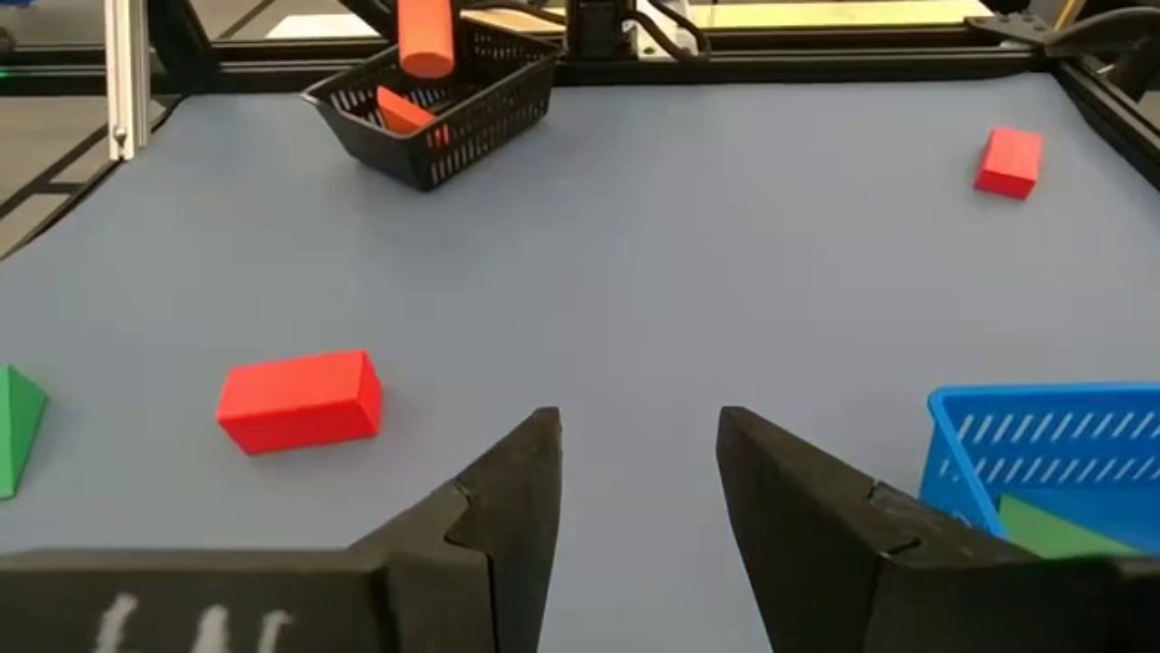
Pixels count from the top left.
How wide is the red block at (x=299, y=401) from the gripper's point of view? Answer in cm. -> Around 3.8 cm.
Could you estimate how far the blue tray at (x=1044, y=443) is from the camera? Answer in cm. -> Around 21.4 cm.
